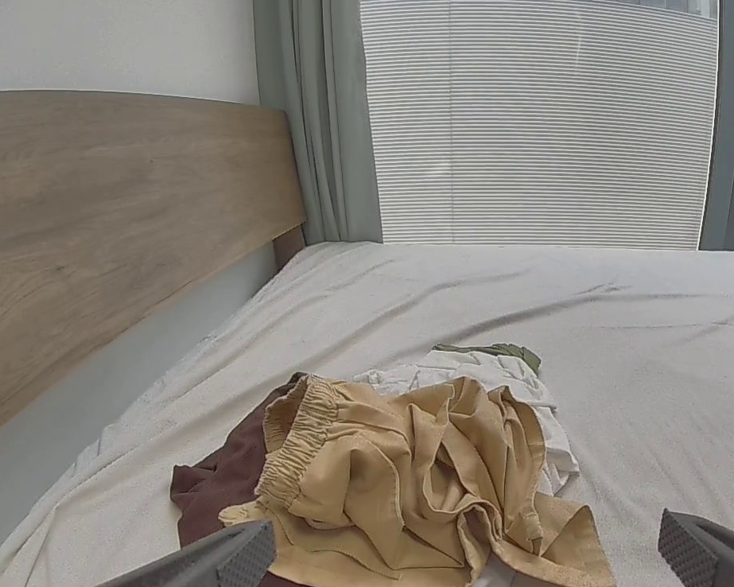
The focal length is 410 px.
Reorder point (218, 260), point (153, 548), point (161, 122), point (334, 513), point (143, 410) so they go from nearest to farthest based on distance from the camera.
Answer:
point (334, 513), point (153, 548), point (143, 410), point (161, 122), point (218, 260)

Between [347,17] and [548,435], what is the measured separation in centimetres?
130.9

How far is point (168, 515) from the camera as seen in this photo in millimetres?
411

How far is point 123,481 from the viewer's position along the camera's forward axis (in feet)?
1.515

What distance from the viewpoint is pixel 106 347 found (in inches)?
24.39

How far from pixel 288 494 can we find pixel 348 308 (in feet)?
2.057

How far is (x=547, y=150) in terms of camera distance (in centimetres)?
134.4

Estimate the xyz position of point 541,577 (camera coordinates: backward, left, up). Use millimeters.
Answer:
(-271, -134, -234)

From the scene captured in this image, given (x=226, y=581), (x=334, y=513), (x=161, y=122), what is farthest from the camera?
(x=161, y=122)

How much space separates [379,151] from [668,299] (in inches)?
42.16

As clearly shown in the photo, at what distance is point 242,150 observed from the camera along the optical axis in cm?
107.8

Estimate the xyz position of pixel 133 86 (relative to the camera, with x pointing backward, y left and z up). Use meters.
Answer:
(-0.766, 0.489, 0.417)

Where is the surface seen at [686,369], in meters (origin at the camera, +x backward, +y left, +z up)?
(-0.541, -0.522, -0.123)

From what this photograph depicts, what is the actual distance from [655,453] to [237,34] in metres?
1.464

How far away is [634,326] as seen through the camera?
2.304ft

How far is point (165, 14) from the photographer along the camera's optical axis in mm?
826

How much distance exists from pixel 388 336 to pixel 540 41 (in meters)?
1.202

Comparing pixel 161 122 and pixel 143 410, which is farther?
pixel 161 122

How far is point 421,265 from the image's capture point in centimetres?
117.3

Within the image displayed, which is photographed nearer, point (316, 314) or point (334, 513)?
point (334, 513)

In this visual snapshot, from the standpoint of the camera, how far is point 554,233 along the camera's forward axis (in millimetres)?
1419

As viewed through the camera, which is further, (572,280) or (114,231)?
(572,280)

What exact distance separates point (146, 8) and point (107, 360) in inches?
28.45
